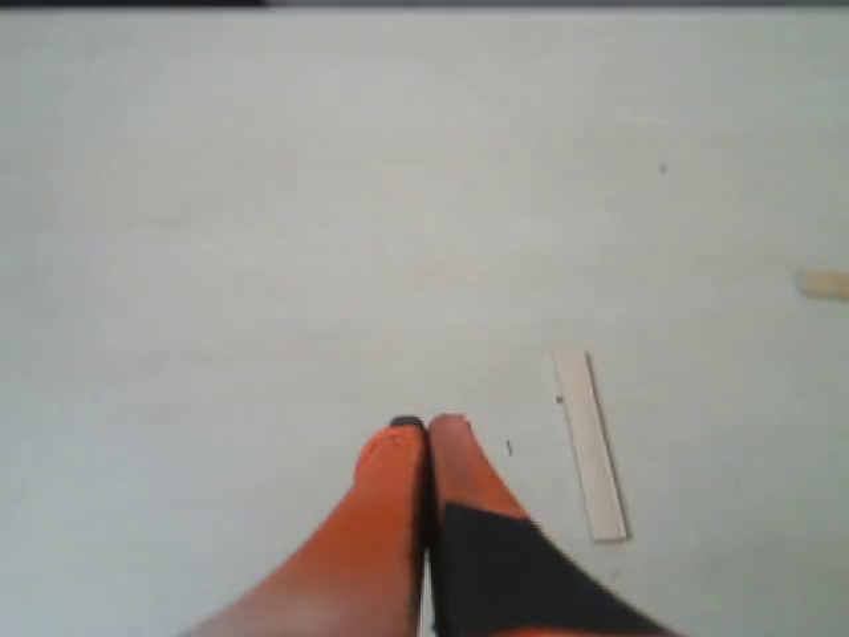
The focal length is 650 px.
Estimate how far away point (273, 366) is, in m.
0.38
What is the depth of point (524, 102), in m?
0.51
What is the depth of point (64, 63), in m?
0.48
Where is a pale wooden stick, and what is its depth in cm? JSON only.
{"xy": [600, 487], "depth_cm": 35.6}
